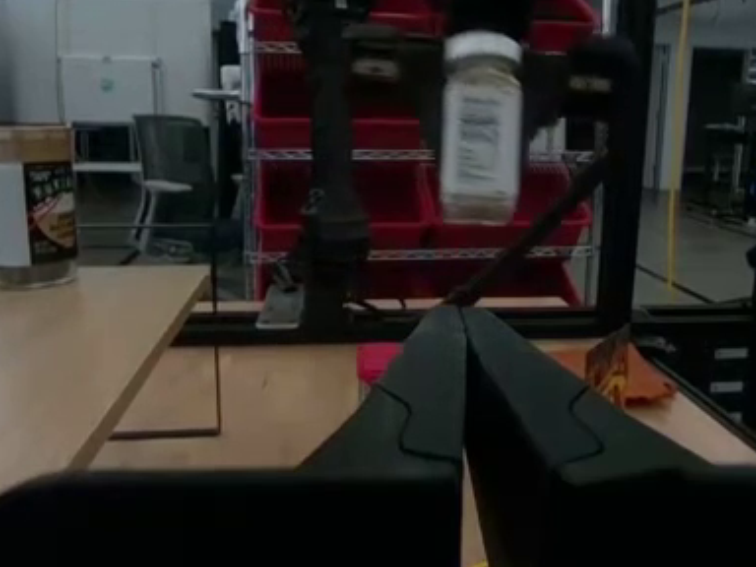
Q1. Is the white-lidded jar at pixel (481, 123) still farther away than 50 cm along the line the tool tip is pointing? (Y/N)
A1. N

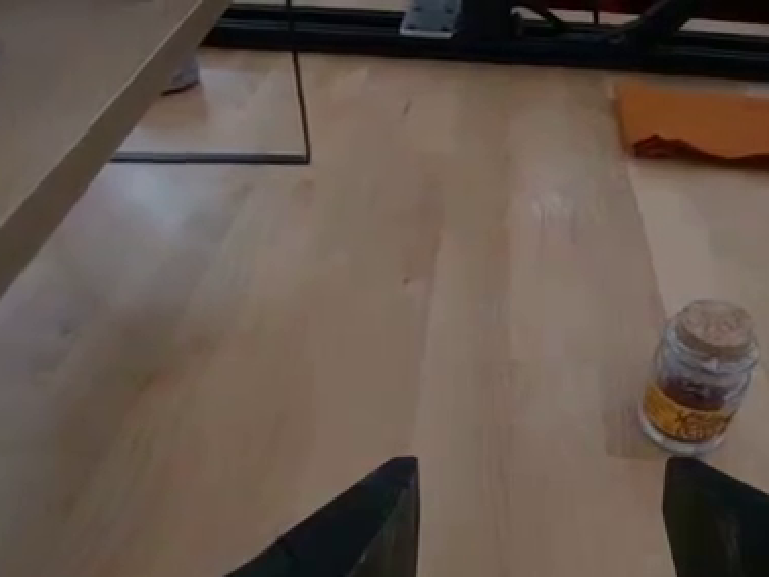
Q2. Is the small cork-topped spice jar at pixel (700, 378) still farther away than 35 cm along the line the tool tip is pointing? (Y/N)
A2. N

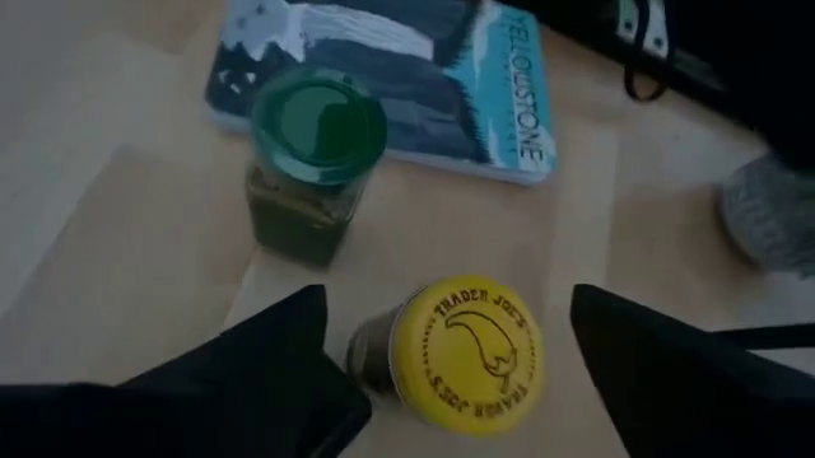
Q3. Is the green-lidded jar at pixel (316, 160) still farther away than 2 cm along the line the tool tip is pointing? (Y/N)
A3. Y

